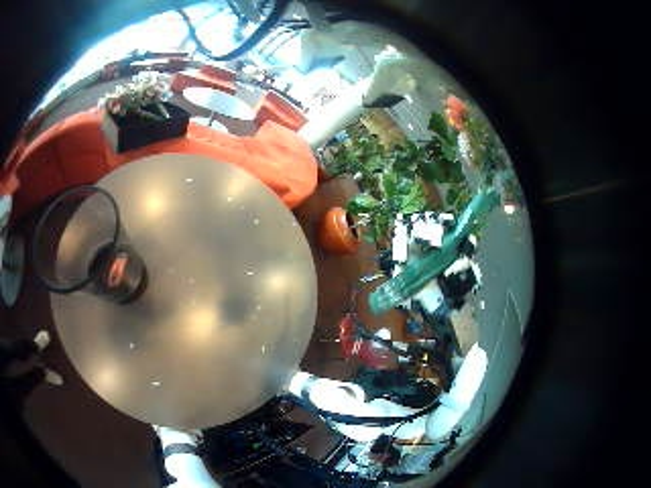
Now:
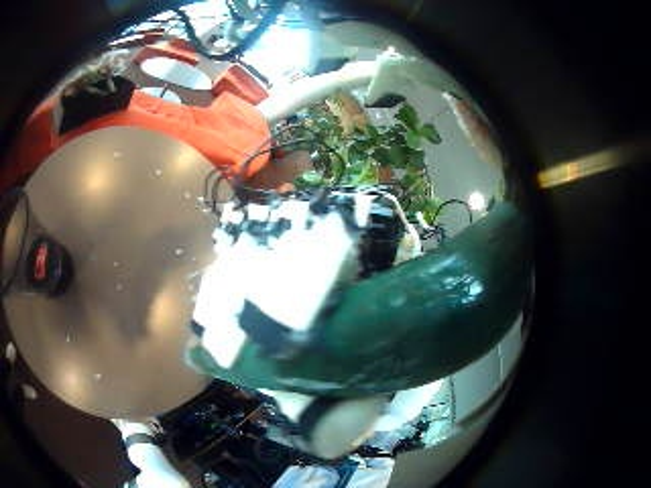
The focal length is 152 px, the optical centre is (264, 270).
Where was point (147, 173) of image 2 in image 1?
[218, 199]
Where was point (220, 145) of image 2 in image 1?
[274, 172]
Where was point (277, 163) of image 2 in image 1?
[325, 187]
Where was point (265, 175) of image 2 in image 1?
[316, 200]
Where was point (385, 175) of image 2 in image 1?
[432, 192]
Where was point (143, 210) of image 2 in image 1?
[217, 232]
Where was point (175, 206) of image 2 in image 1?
[246, 230]
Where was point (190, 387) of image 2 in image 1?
[244, 404]
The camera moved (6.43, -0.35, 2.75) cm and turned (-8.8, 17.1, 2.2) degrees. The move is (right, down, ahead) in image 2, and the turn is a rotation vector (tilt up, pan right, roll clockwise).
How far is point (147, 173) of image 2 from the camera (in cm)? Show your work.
In image 1: (218, 199)
Lens distortion: too large to triangulate
Depth ≈ 33.5 cm
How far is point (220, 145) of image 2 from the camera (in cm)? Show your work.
In image 1: (274, 172)
Lens distortion: too large to triangulate
Depth ≈ 74.6 cm
